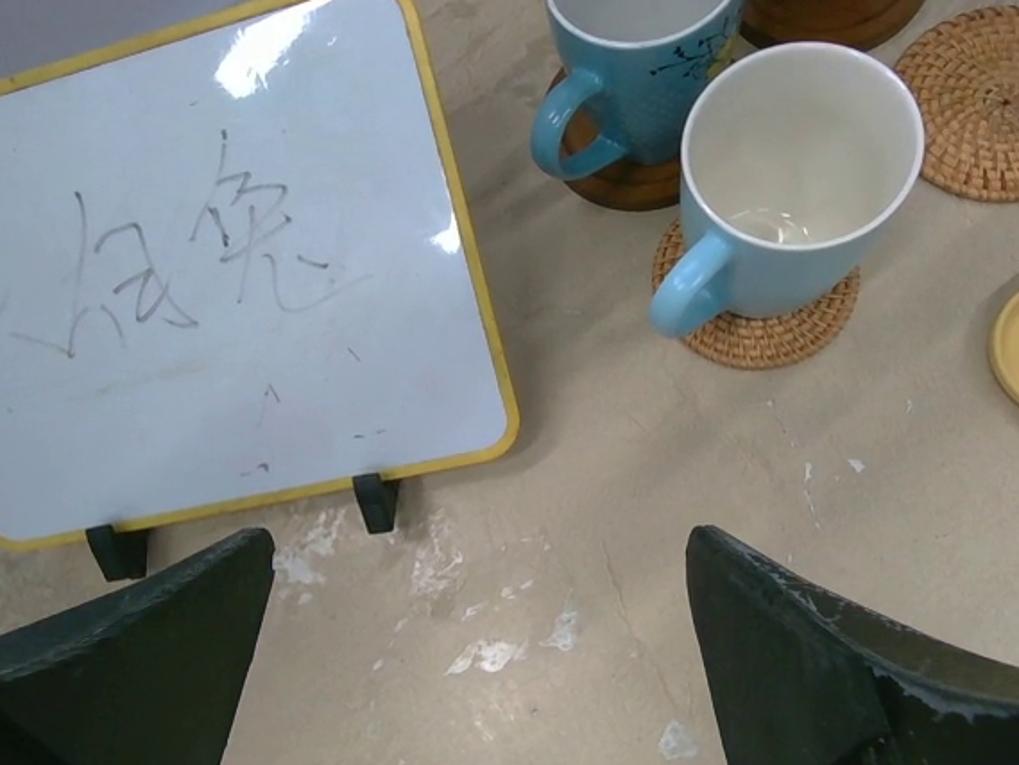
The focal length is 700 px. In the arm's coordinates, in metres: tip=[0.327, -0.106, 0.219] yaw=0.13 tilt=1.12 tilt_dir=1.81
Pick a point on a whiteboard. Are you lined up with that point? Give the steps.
Whiteboard: at (210, 291)
Spot straight below the gripper: (589, 588)
Gap right in the picture ≈ -0.159 m
Gap up in the picture ≈ 0.130 m
Picture right, in the arm's axes = (cos(yaw), sin(yaw)) = (cos(0.13), sin(0.13)) = (0.992, 0.130)
Picture up, in the arm's axes = (-sin(yaw), cos(yaw)) = (-0.130, 0.992)
Move = gap right × picture right + gap up × picture up = -0.159 × (0.992, 0.130) + 0.130 × (-0.130, 0.992) = (-0.175, 0.108) m
Target = tip + move = (0.327, -0.106) + (-0.175, 0.108) = (0.152, 0.002) m
Length of the move = √((-0.175)² + 0.108²) = 0.206 m
Lined up (within 0.02 m)? 0.206 ≥ 0.02, so no
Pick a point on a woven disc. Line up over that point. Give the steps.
Woven disc: at (998, 99)
Spot straight below the gripper: (589, 588)
Gap right in the picture ≈ 0.213 m
Gap up in the picture ≈ 0.231 m
Picture right, in the arm's axes = (cos(yaw), sin(yaw)) = (cos(0.13), sin(0.13)) = (0.992, 0.130)
Picture up, in the arm's axes = (-sin(yaw), cos(yaw)) = (-0.130, 0.992)
Move = gap right × picture right + gap up × picture up = 0.213 × (0.992, 0.130) + 0.231 × (-0.130, 0.992) = (0.181, 0.257) m
Target = tip + move = (0.327, -0.106) + (0.181, 0.257) = (0.508, 0.151) m
Length of the move = √(0.181² + 0.257²) = 0.314 m
Lined up already (within 0.02 m)? 0.314 ≥ 0.02, so no
